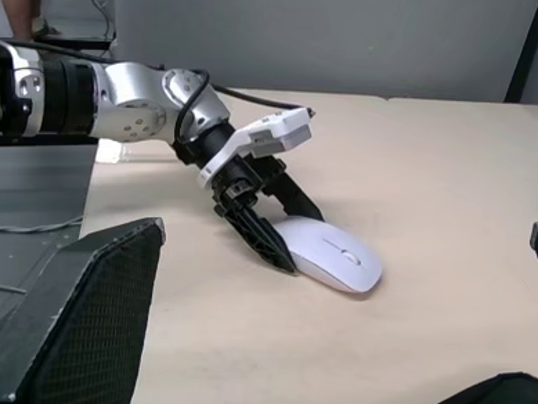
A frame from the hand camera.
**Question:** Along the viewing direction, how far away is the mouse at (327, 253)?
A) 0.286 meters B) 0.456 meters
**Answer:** B

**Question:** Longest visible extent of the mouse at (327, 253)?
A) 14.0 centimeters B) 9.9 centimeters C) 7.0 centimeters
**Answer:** B

